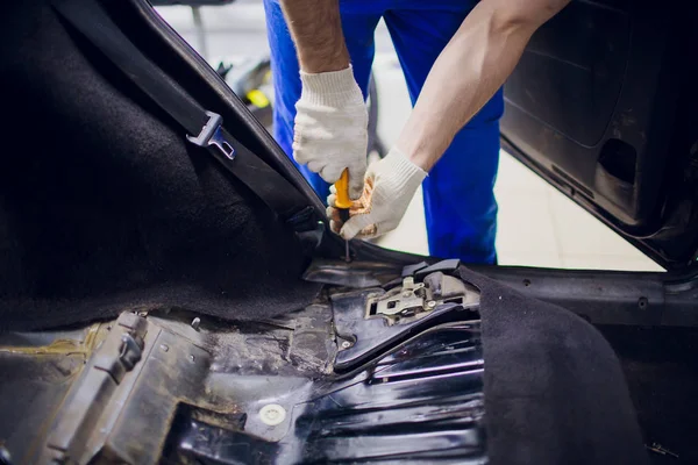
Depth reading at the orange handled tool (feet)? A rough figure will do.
About 5 feet.
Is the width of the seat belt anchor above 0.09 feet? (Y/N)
Y
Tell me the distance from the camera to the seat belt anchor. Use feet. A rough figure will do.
That's 4 feet.
